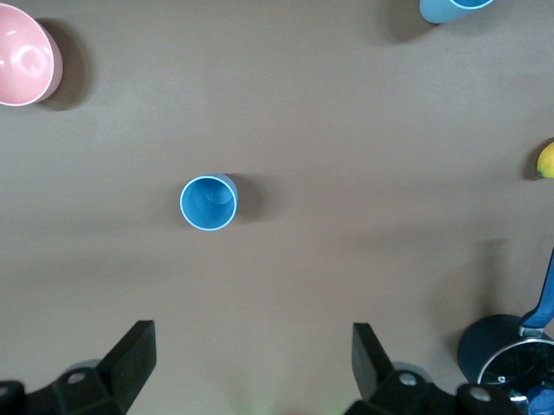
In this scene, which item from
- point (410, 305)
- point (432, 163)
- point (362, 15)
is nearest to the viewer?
point (362, 15)

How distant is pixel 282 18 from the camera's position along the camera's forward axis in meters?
0.505

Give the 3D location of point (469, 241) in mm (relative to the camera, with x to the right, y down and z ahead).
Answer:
(334, 58, 584)

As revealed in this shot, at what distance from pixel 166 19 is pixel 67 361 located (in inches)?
26.19

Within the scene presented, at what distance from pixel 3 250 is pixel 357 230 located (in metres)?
0.641

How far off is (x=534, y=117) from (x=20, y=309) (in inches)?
38.27

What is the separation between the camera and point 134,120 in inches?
21.50

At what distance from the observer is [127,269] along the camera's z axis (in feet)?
2.006

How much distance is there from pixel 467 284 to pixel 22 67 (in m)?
0.830

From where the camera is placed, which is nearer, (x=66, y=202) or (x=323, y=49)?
(x=323, y=49)

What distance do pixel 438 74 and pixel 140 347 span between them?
558 mm

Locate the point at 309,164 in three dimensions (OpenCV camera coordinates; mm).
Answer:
(50, -73, 558)

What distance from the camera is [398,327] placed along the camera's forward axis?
0.628 m

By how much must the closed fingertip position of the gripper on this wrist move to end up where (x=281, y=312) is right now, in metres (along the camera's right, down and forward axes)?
(0.016, 0.134, 0.462)

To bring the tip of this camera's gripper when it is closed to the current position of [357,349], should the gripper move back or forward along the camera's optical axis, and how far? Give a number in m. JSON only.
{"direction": "back", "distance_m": 0.027}

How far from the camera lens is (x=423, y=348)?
63.8 centimetres

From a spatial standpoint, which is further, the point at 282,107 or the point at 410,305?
the point at 410,305

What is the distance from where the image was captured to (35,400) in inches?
4.01

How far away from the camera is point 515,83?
0.519 metres

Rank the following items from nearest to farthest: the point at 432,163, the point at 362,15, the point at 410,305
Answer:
the point at 362,15 < the point at 432,163 < the point at 410,305

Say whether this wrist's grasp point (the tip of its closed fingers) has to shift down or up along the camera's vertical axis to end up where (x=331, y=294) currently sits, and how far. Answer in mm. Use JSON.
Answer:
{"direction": "down", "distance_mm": 97}

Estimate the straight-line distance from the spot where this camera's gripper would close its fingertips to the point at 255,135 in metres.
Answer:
0.425

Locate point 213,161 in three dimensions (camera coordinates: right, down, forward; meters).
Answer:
(-0.110, -0.080, 0.560)

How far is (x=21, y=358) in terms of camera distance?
0.664m

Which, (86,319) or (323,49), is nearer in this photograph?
(323,49)

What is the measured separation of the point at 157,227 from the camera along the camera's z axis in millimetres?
591

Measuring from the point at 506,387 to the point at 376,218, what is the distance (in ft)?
1.162
